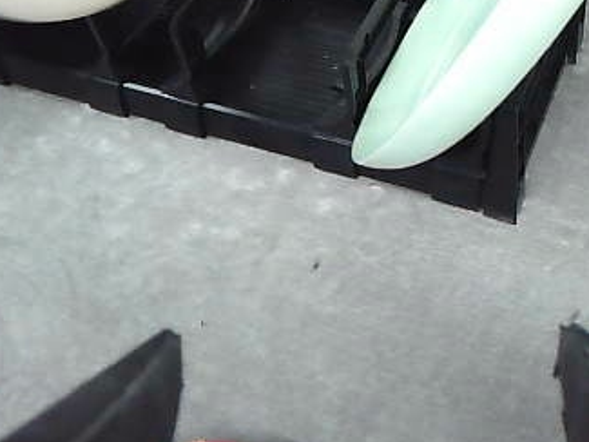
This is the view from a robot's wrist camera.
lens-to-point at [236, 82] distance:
44.6 centimeters
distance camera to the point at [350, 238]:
38.1 centimeters
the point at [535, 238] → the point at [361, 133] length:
9.3 centimeters
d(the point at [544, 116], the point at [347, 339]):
15.0 centimeters
